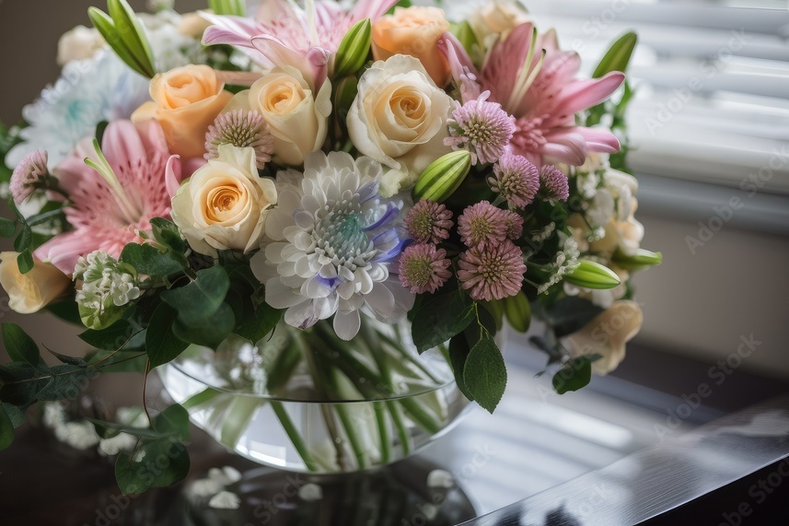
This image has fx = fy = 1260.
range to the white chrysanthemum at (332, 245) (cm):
67.7
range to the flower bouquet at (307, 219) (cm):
68.0
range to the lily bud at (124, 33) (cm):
75.9
